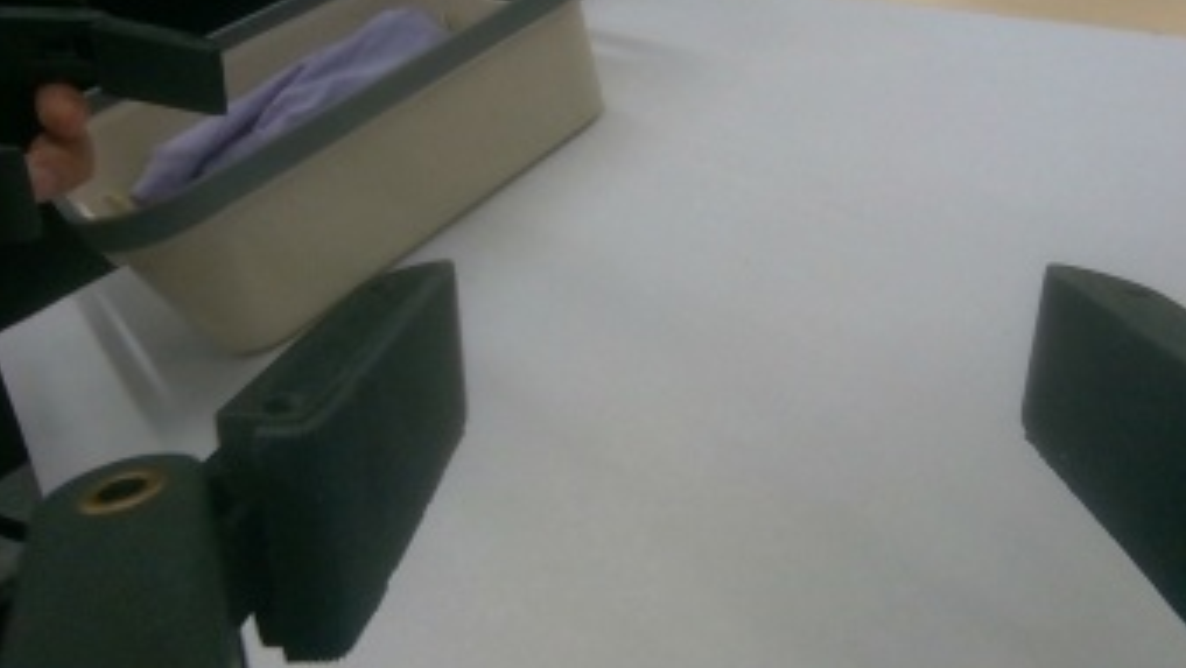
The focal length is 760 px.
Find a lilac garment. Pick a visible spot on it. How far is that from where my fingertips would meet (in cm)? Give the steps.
Where the fingertips would meet: at (734, 296), depth ~ 11.2 cm
Lilac garment: at (400, 33), depth ~ 49.7 cm
Forward = object depth - fingertip depth = 49.7 - 11.2 = 38.5 cm
Right of the fingertips ~ -18.8 cm
Down from the fingertips ~ -15.0 cm
Total distance = sqrt(forward**2 + right**2 + down**2) = sqrt(38.5**2 + (-18.8)**2 + (-15.0)**2) = 45.4 cm
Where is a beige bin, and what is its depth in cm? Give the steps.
Location: (285, 225)
Opposite edges: (116, 261), (580, 2)
Size in the image = sqrt((580 - 116)**2 + (261 - 2)**2) = 531 px
Real size ~ 24.4 cm
Distance from the camera = focal length * real size / size in the image = 760 * 24.4 / 531 = 34.9 cm
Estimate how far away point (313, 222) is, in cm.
33.9
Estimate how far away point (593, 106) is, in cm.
44.2
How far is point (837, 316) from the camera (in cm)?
29.1
